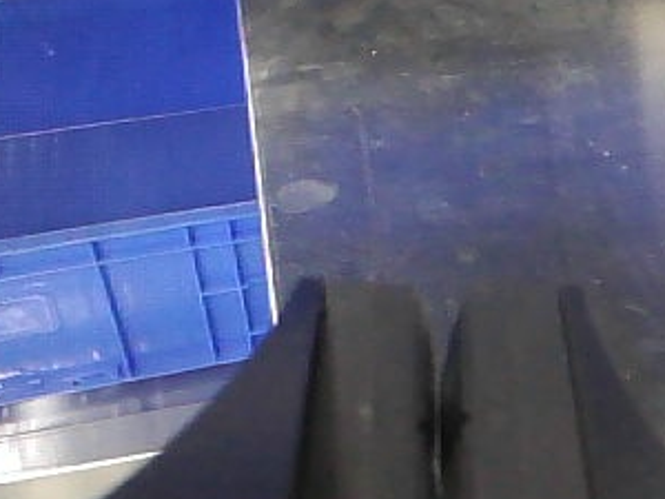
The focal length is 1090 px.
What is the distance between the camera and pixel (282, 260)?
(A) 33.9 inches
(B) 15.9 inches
(B)
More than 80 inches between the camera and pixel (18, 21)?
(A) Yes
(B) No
(B)
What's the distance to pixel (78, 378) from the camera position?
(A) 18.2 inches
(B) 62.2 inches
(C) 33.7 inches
(C)
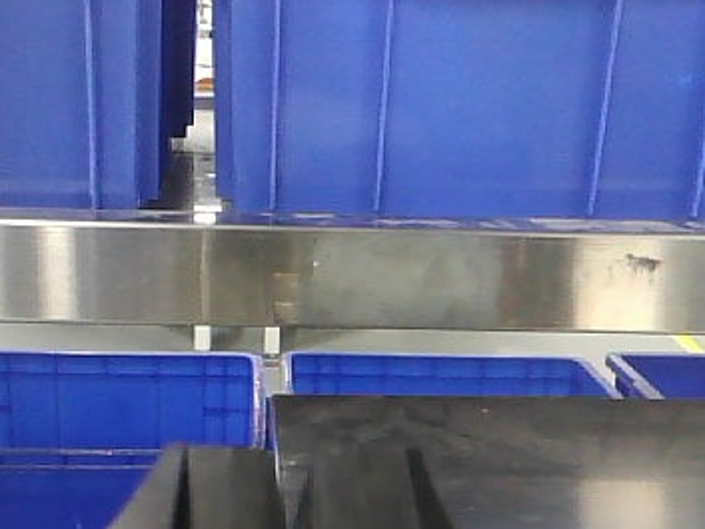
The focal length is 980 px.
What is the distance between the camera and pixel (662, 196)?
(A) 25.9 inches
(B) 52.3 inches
(A)
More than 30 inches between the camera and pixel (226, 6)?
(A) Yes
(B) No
(B)
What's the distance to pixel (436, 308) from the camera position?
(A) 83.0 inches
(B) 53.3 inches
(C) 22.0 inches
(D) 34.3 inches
(C)
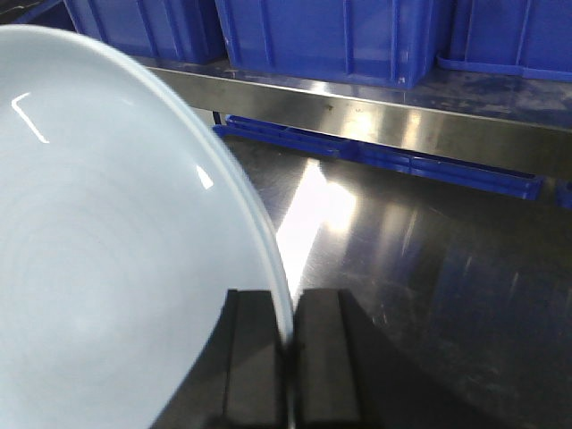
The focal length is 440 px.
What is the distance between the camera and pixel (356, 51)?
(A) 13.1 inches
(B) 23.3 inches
(B)
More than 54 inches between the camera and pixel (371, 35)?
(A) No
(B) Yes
(A)
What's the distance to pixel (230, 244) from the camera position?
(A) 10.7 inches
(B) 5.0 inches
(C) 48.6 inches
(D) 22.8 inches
(B)
